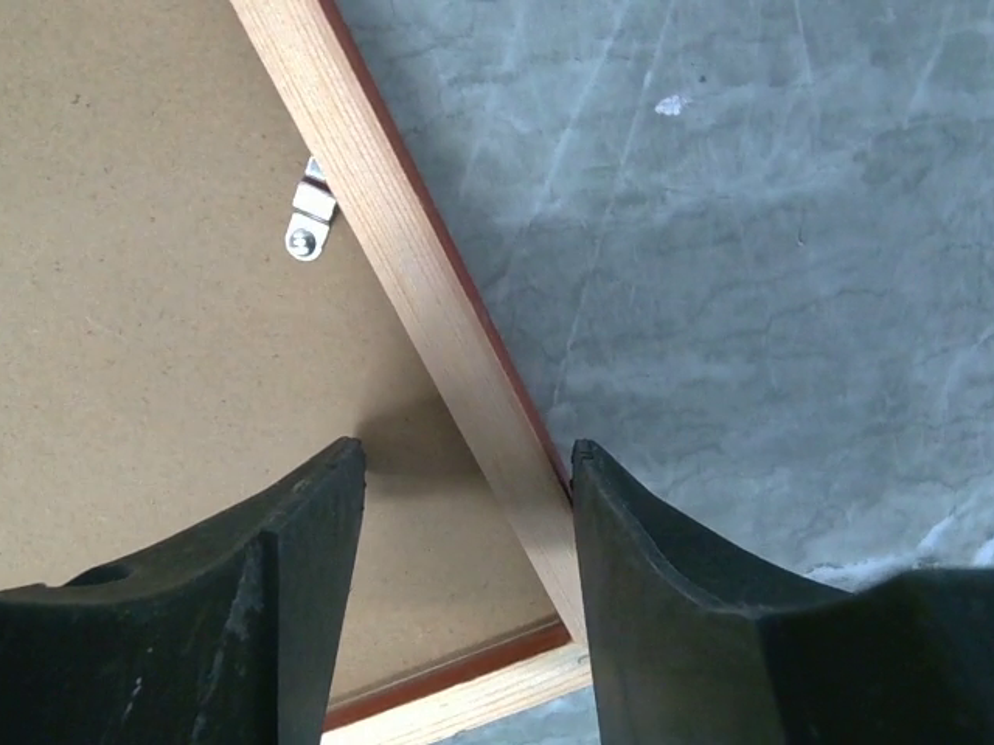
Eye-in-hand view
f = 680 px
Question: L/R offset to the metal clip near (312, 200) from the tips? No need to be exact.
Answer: left: 3 cm

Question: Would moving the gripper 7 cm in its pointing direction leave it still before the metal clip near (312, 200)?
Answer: nope

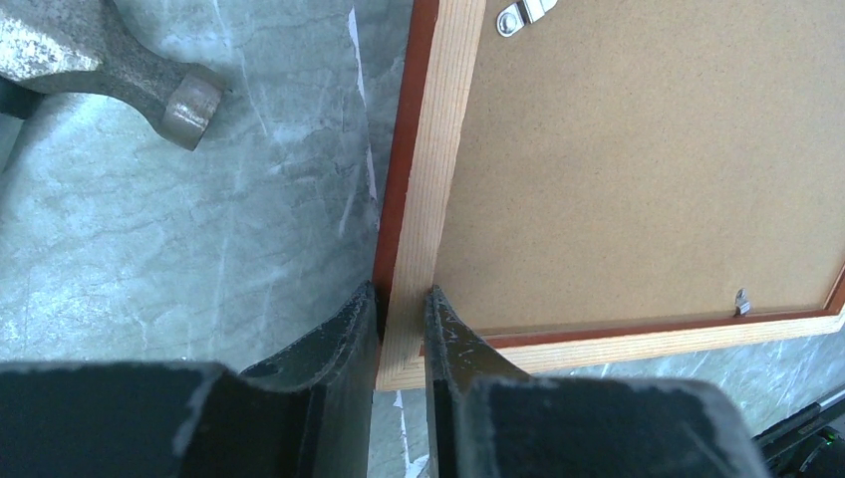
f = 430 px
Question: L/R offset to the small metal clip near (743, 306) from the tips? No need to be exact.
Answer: right: 19 cm

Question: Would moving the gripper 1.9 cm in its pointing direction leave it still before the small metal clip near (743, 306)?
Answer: yep

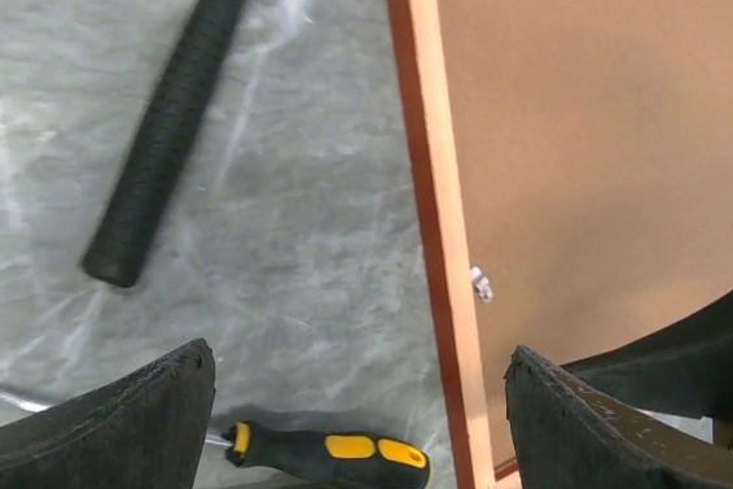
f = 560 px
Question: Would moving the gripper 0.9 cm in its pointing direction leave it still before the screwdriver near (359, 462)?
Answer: yep

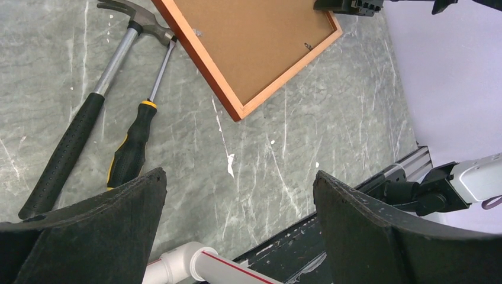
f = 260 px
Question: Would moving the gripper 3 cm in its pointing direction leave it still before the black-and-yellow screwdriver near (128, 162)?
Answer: yep

